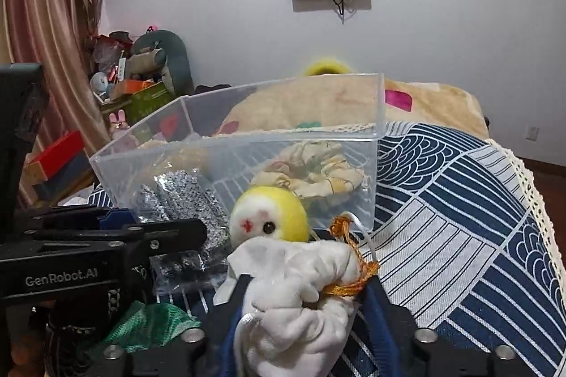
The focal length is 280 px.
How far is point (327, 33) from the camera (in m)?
1.252
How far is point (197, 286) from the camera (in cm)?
16.3
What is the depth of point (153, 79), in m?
1.417
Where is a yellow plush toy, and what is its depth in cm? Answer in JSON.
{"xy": [268, 211], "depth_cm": 14.6}
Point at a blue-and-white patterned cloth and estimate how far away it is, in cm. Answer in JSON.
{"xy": [462, 253], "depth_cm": 14.6}
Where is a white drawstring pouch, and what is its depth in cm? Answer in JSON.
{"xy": [293, 330], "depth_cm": 9.2}
